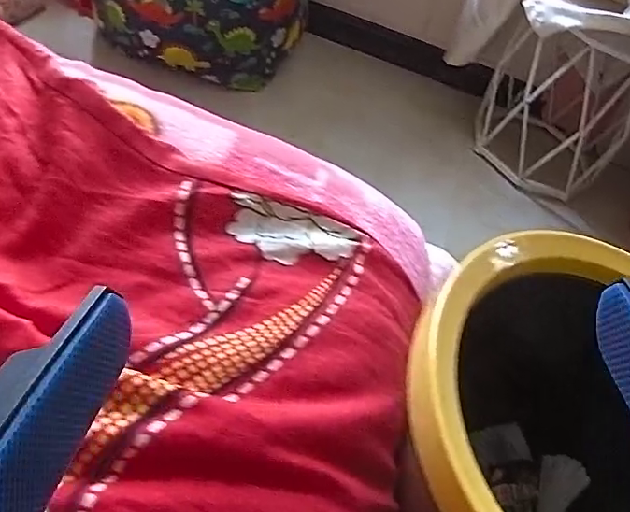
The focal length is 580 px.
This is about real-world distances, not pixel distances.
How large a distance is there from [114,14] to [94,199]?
1.050 metres

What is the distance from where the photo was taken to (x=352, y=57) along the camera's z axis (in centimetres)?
148.6

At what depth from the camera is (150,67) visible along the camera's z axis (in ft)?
4.079

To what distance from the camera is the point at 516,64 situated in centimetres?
126.3

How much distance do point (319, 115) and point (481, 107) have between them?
0.407m

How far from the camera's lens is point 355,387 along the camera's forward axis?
11.53 inches

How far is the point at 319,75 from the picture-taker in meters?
1.403

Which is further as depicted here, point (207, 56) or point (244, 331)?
point (207, 56)

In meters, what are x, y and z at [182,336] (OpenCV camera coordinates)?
(-0.065, 0.042, 0.281)

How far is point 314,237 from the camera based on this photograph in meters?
0.337

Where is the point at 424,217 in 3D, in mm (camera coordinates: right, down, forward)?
(224, -77, 1163)

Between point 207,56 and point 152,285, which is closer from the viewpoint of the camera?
point 152,285

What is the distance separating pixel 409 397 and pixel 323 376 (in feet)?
0.156

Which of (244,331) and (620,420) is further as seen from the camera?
(620,420)

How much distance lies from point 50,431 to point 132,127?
27.4 cm

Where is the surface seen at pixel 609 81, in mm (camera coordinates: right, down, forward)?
(652, -364, 1107)

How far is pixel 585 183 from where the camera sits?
1324 millimetres

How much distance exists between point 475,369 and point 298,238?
0.577 feet

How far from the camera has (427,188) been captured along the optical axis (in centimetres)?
122.5

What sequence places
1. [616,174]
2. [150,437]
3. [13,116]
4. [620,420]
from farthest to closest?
[616,174] > [620,420] > [13,116] > [150,437]

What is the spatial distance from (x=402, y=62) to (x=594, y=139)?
572mm

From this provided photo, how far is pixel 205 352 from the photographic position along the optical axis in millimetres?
274

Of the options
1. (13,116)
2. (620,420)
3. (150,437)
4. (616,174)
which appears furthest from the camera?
(616,174)
